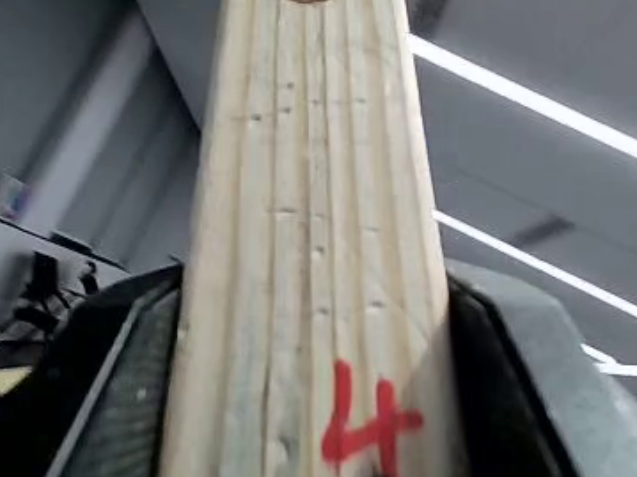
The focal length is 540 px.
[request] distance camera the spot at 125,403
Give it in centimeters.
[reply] 6.5 cm
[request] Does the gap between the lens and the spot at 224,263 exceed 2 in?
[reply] Yes
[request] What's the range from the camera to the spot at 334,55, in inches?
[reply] 4.2 in
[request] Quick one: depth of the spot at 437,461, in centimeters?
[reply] 7.0 cm
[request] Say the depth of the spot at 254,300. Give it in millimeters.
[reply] 80 mm
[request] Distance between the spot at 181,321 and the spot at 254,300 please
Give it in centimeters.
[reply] 1.1 cm
